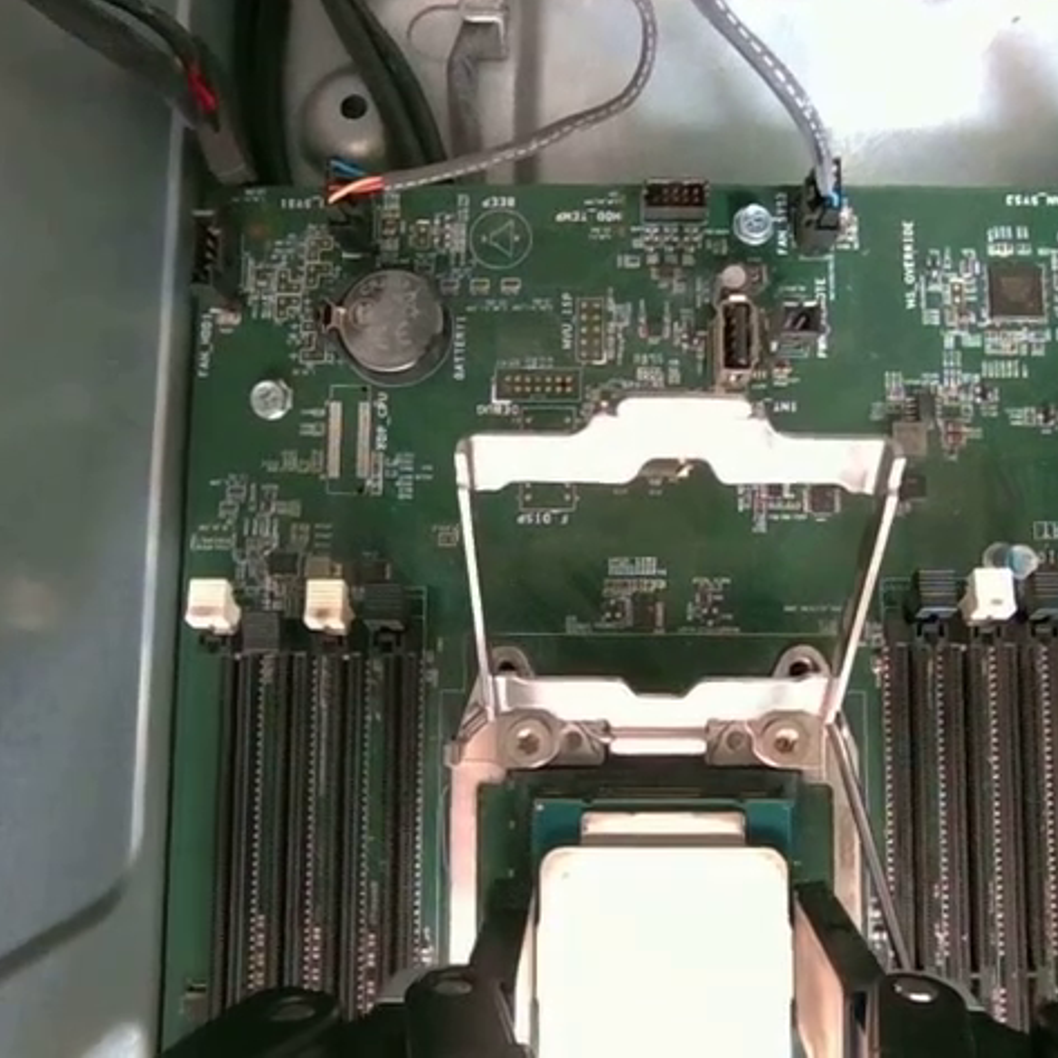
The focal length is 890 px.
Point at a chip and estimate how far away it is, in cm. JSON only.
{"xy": [1014, 280], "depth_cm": 17.3}
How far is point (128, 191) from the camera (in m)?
0.155
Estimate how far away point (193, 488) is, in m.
0.171
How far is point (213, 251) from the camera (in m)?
0.168
